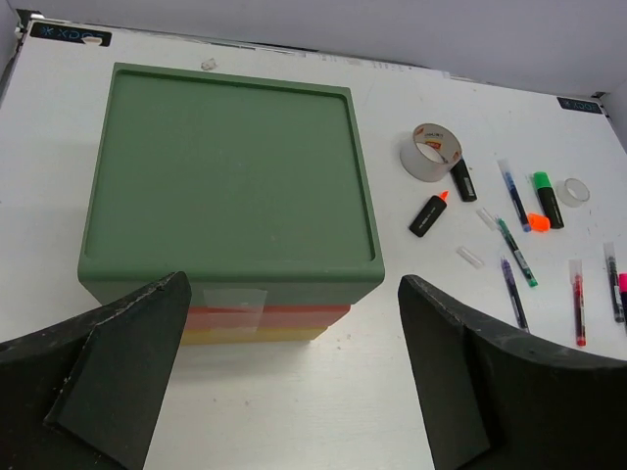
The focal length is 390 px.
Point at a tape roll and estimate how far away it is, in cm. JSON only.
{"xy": [419, 168], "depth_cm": 59.8}
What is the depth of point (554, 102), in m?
0.798
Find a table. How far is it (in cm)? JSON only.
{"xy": [294, 411], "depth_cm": 42.3}
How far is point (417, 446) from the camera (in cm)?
43.6
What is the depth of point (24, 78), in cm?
53.7
